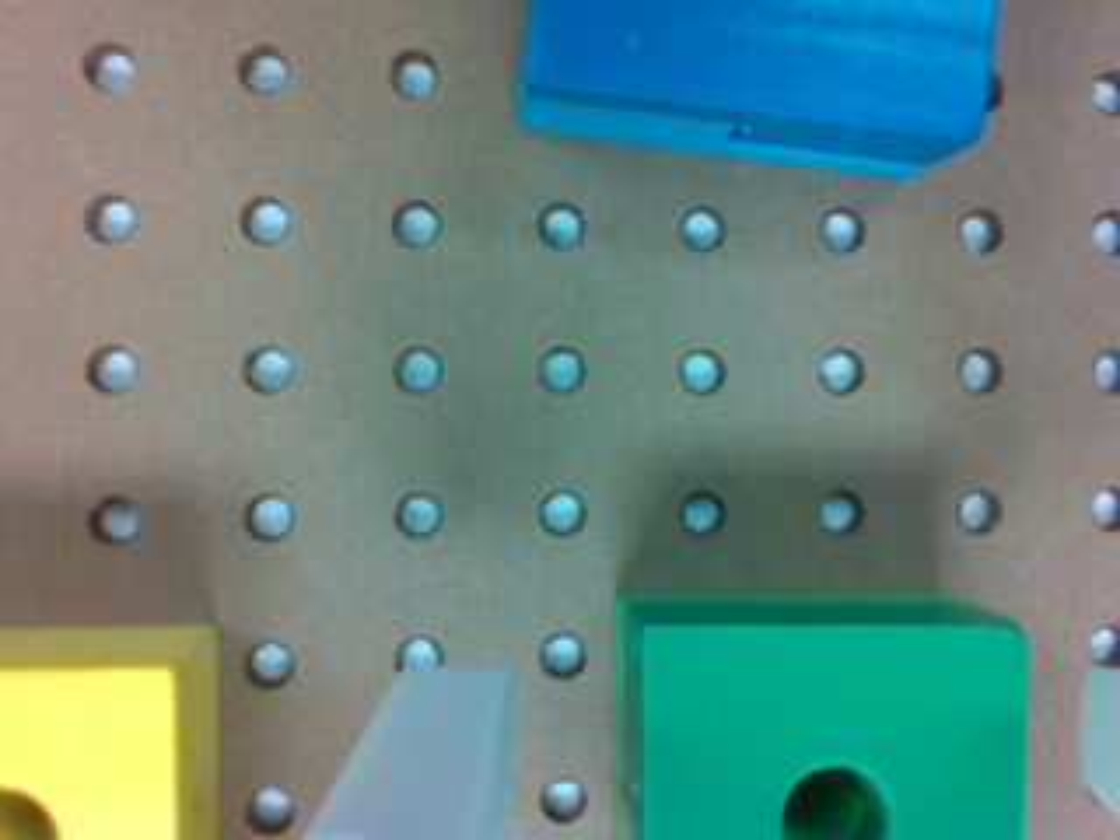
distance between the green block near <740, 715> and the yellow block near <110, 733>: 9.2 cm.
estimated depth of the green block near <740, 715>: 16.2 cm.
